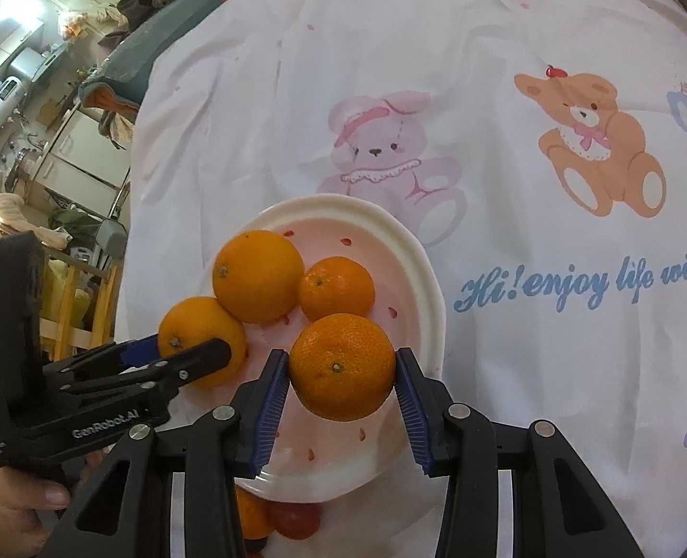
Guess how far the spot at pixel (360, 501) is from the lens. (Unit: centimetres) Looks like 13.7 centimetres.
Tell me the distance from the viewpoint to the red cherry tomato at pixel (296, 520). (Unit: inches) Depth: 5.2 inches.
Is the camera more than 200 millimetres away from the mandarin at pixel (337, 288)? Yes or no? no
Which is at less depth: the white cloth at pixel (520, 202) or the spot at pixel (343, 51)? That would be the white cloth at pixel (520, 202).
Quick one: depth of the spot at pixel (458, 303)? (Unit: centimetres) Approximately 14.9 centimetres.
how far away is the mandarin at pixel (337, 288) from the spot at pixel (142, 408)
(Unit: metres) I'd say 0.115 metres.
